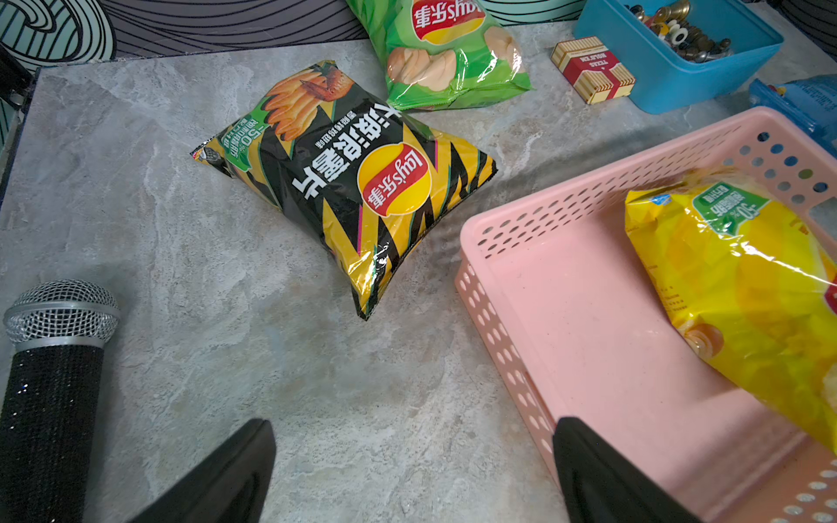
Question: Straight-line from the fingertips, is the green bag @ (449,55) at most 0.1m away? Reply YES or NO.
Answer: NO

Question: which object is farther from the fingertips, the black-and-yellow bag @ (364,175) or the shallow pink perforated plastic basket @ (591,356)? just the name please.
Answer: shallow pink perforated plastic basket

